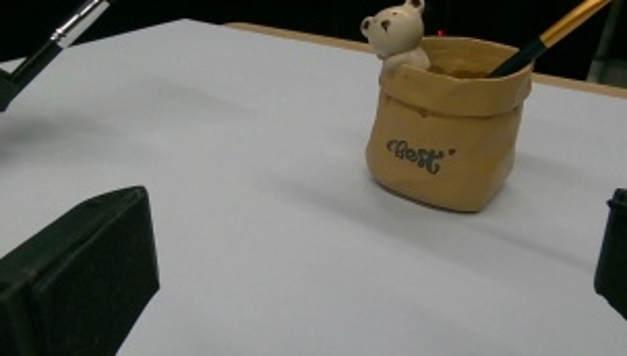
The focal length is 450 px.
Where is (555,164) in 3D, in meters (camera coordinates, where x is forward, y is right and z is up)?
(0.286, 0.158, 0.009)

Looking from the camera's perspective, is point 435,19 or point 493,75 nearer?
point 493,75

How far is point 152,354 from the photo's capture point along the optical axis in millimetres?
177

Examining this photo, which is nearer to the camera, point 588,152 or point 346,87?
point 588,152

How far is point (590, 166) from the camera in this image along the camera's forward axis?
0.921ft

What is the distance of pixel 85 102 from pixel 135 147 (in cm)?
11.8

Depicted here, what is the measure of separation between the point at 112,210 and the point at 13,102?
0.416 m

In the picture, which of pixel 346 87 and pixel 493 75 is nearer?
pixel 493 75

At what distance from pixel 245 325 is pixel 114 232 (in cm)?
12.3

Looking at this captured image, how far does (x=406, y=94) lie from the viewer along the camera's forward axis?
0.225 meters

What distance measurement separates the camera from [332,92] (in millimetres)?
417

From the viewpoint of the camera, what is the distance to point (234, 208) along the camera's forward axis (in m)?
0.261

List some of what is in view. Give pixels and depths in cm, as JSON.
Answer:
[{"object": "gold-handled brush", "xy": [568, 21], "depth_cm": 20.1}]

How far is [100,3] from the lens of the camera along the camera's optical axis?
32.0 centimetres

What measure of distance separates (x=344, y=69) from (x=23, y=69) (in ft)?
0.919

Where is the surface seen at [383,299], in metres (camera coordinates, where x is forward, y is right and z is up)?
(0.194, 0.031, -0.053)

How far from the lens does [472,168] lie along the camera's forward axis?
226mm

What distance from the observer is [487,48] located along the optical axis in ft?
0.828
